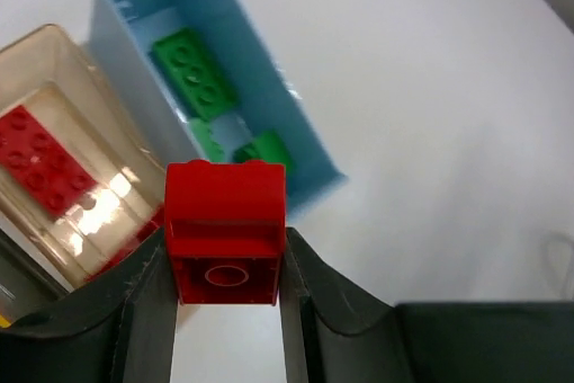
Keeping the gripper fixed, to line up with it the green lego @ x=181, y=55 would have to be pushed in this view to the right.
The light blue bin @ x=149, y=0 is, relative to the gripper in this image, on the left.
